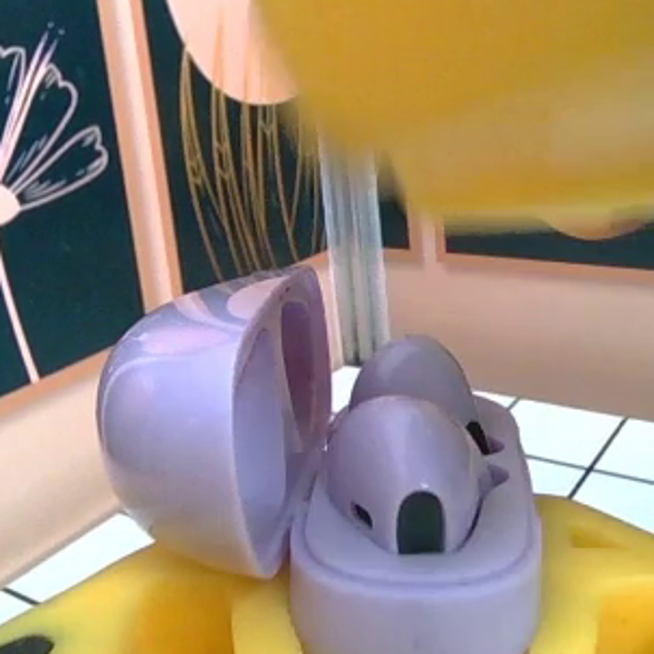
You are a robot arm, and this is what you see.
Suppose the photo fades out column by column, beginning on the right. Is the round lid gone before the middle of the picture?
no
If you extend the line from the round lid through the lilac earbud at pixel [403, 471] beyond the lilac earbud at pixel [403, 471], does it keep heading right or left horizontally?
right
